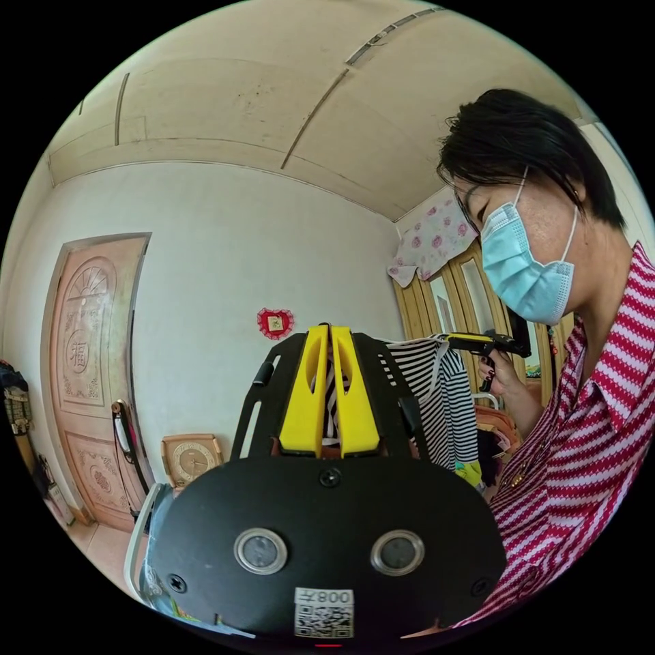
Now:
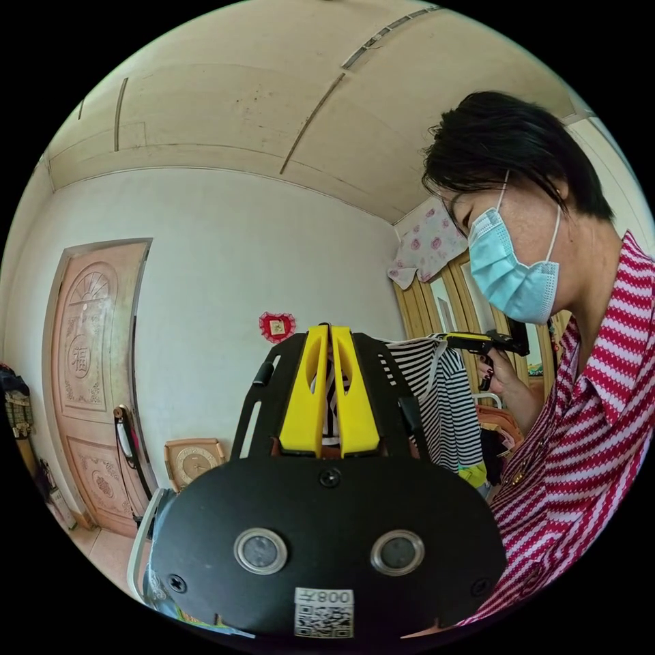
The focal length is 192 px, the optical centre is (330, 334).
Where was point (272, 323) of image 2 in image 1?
[270, 319]
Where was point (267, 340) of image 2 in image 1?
[265, 336]
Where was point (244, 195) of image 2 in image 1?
[244, 190]
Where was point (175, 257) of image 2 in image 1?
[173, 252]
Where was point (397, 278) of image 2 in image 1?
[397, 275]
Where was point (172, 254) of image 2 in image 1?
[171, 249]
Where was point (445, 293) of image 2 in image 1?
[445, 292]
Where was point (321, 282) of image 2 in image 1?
[321, 279]
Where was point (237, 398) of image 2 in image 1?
[235, 395]
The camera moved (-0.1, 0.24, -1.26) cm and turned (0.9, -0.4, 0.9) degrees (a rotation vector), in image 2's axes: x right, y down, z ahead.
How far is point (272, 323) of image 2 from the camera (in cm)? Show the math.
In image 1: (270, 319)
Lens distortion: small
With the camera's turn undone = (270, 319) rotated by (-0.9, 0.4, -0.9) degrees = (271, 323)
Parallax in x = 271 - 272 = -1 px, too small to triangulate
Depth: about 196.0 cm
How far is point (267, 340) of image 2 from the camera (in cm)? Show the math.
In image 1: (265, 336)
Lens distortion: small
With the camera's turn undone = (265, 336) rotated by (-0.9, 0.4, -0.9) degrees = (267, 340)
Parallax in x = 267 - 267 = 0 px, too small to triangulate
Depth: about 190.3 cm
